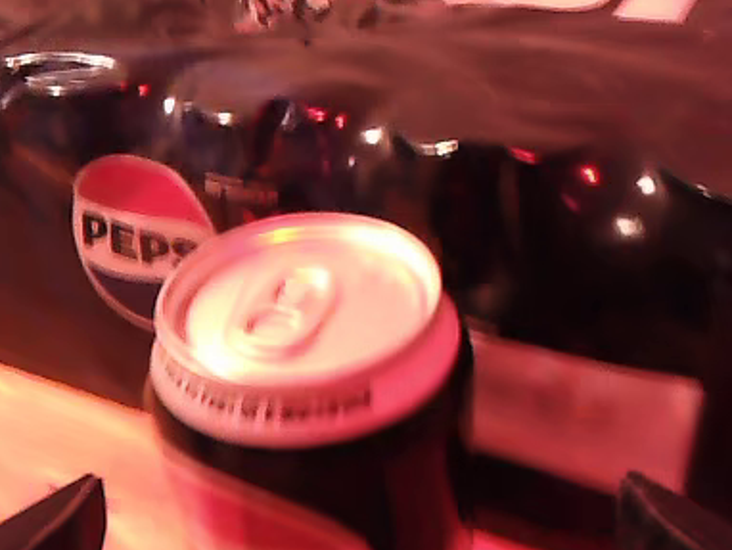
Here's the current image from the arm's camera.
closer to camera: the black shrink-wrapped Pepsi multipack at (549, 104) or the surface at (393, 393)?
The surface at (393, 393)

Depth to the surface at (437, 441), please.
0.156 meters

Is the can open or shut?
The can is shut, with its pull tab lying flat.

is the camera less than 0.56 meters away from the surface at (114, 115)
Yep

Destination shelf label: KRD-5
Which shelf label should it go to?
It should go to shelf label KRD-5.

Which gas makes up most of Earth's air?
Nitrogen

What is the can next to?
The can is next to a dark, shiny wrapped Pepsi pack.

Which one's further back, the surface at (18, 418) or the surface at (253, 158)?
The surface at (18, 418)

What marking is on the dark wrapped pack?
It has a round logo with a brand name across its middle.

